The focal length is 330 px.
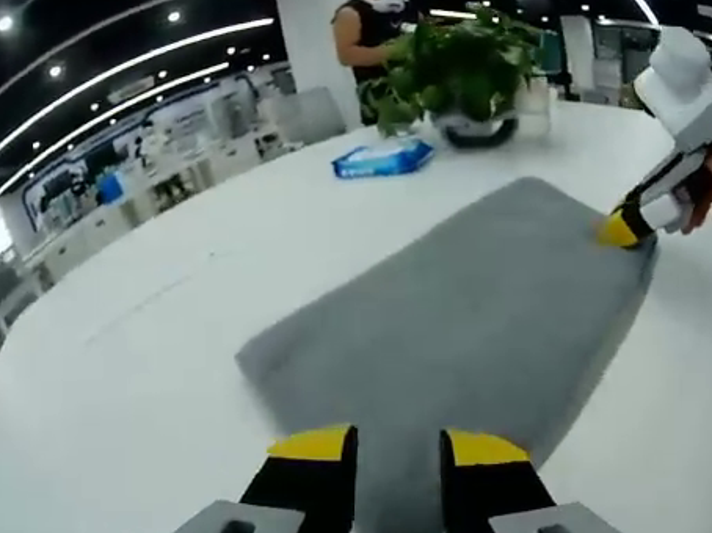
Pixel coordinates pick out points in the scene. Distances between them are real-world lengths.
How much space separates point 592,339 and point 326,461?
6.52 inches

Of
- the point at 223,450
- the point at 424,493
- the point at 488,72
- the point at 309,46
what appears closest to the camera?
the point at 424,493

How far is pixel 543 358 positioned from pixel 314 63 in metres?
3.51

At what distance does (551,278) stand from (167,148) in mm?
3130

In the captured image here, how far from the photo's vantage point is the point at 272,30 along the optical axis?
436.5 centimetres

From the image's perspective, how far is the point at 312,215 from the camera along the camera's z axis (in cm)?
46.9

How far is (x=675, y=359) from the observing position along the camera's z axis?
0.421 ft

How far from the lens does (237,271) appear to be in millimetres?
376

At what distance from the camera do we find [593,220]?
0.25 meters

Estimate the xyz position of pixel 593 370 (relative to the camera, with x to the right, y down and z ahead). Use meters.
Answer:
(0.134, 0.058, 0.147)

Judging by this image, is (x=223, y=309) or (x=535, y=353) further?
(x=223, y=309)

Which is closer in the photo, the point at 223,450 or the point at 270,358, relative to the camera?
the point at 223,450

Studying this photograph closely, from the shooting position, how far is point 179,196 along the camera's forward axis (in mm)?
4198

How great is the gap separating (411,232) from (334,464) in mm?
293

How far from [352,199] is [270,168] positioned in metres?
0.51

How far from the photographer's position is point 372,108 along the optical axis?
2.073 ft

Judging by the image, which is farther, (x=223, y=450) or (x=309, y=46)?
(x=309, y=46)

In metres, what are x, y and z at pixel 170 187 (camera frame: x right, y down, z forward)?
(-2.661, -1.155, 4.128)

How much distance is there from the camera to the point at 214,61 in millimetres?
4354

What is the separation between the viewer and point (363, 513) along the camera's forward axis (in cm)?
11.7

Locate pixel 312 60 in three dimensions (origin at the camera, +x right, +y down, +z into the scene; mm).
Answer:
(-489, -2096, 2907)

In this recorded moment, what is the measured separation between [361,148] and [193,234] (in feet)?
1.20

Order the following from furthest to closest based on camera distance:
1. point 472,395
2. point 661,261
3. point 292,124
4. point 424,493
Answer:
point 292,124 > point 661,261 > point 472,395 > point 424,493
